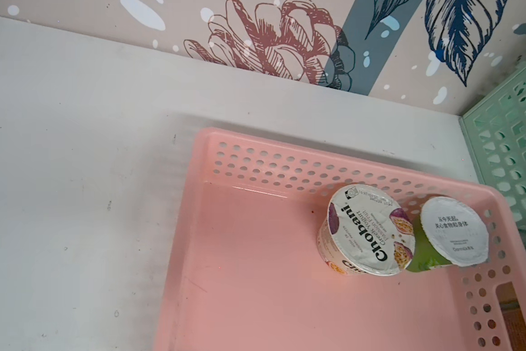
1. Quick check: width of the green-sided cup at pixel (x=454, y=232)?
0.08 meters
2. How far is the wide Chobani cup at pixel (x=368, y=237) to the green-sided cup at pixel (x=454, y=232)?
0.09 meters
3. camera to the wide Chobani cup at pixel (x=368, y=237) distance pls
0.31 meters
